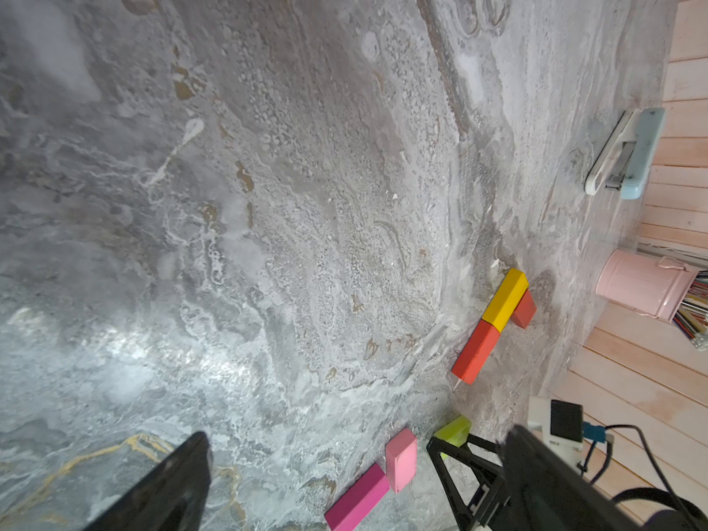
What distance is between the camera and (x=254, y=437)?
174mm

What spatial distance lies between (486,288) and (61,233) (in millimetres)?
298

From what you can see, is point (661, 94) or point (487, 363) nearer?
point (487, 363)

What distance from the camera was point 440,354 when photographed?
0.914 ft

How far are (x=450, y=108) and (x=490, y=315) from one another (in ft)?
0.648

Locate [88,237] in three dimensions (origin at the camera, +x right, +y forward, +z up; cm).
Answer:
(-8.9, 10.1, 0.9)

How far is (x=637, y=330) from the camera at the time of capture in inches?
26.84

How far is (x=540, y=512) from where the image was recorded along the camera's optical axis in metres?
0.079

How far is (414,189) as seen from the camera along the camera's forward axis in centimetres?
18.6

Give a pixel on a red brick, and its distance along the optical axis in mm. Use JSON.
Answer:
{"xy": [476, 352], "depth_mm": 294}

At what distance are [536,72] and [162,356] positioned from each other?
0.961 ft

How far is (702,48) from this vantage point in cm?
37.2

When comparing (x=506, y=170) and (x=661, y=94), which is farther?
(x=661, y=94)

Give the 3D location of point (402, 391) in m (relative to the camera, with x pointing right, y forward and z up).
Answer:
(0.042, 0.257, -0.103)

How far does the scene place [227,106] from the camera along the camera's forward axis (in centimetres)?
11.3

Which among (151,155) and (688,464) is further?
(688,464)

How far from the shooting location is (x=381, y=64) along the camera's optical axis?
145 millimetres

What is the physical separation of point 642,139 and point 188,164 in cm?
45.1
